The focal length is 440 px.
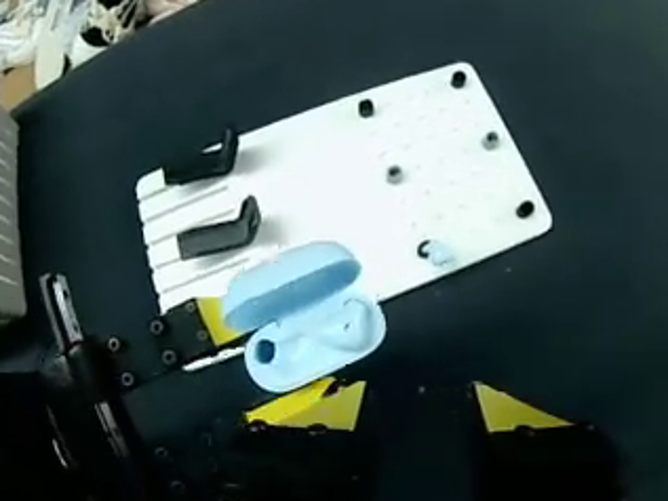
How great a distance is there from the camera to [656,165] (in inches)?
12.14

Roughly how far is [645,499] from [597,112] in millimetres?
341

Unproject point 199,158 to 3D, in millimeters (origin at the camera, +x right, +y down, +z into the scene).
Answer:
(-103, -66, 318)

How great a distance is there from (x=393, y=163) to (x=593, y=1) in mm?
296

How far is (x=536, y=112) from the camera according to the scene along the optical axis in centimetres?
33.1

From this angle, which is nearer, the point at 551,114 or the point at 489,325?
the point at 489,325

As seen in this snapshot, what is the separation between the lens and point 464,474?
27.9 cm

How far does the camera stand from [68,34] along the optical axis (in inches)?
26.77

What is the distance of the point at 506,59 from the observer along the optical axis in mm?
345

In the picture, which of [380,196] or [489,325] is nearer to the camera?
[489,325]

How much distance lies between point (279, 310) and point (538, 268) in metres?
0.232

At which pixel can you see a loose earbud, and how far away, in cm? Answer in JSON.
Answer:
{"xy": [435, 251], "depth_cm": 27.6}

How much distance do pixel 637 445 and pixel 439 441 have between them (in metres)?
0.161

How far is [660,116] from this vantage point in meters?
0.318

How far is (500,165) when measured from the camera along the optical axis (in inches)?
12.46

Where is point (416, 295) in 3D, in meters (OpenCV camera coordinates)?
(0.058, 0.032, 0.310)

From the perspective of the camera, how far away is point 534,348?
0.292 metres

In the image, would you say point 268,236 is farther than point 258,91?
No
